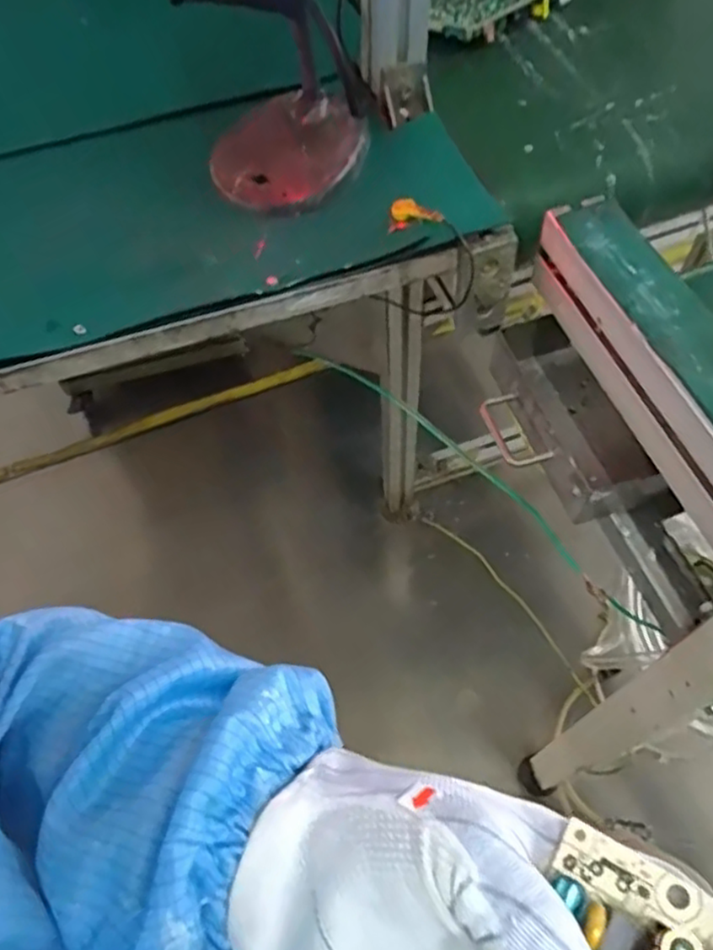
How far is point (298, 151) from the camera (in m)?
0.49
